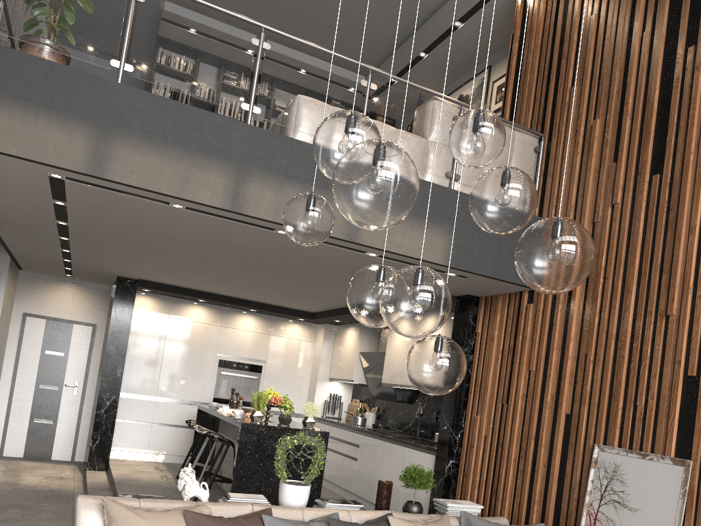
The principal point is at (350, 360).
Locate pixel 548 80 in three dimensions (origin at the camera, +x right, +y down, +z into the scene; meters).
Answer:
(1.76, -2.48, 5.31)

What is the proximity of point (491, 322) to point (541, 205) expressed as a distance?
1.10m

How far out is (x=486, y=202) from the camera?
6.77 feet

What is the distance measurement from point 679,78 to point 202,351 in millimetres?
6505

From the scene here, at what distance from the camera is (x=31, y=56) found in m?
3.47

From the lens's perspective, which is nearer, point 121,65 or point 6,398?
point 121,65

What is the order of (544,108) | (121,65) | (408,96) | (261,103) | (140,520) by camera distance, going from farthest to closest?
1. (544,108)
2. (408,96)
3. (261,103)
4. (121,65)
5. (140,520)

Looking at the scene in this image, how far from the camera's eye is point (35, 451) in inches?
340

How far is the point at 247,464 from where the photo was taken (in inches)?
222

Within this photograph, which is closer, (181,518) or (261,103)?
(181,518)

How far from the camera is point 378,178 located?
1.51m

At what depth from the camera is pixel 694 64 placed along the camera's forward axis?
3.97m

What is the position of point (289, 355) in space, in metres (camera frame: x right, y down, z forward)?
(-0.93, -0.08, 9.09)

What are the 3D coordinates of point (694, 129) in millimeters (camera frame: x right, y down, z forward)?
(2213, -1489, 3855)

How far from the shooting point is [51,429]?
8.71 m

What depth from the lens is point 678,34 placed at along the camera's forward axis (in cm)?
412

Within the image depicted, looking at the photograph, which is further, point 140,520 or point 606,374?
point 606,374

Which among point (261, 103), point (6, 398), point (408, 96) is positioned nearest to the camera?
point (261, 103)

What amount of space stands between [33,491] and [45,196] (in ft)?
12.4

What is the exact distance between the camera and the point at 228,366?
343 inches

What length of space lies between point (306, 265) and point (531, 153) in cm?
215

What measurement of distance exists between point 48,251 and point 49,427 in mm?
3211

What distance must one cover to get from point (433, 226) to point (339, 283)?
1.65m
